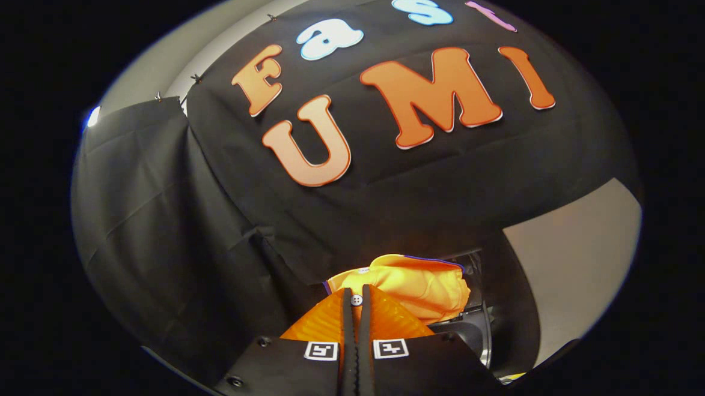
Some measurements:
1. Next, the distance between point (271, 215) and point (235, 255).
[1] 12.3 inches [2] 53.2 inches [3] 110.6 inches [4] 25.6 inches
1
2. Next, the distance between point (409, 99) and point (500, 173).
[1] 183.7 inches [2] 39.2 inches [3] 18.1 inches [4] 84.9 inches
3
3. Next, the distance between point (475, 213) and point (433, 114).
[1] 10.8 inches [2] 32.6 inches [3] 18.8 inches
3
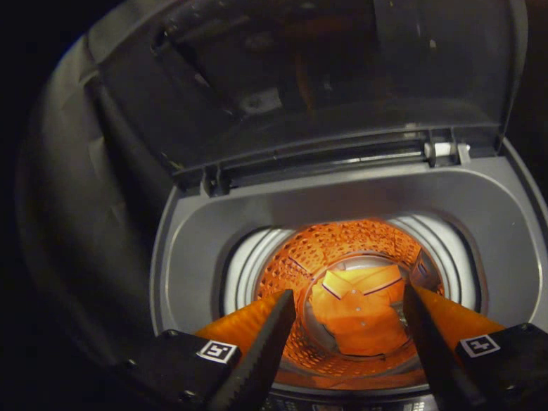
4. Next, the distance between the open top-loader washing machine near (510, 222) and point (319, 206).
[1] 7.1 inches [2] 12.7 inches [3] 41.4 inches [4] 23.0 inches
1
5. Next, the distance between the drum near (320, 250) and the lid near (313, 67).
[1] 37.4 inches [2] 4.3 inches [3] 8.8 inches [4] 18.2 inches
3
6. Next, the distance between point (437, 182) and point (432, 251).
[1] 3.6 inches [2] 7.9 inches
1
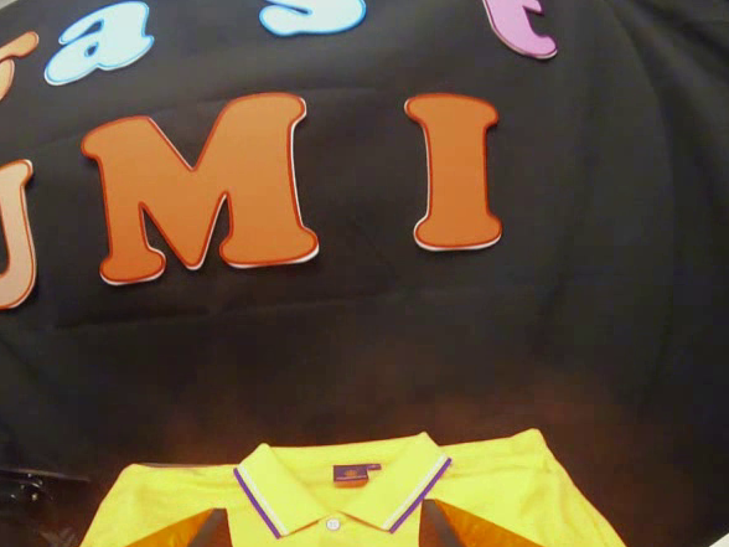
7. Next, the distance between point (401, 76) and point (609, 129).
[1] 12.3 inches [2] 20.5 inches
2
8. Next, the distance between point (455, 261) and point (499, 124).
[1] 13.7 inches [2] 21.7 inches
1
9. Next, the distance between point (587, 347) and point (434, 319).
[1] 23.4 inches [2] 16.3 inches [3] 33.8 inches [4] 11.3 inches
2
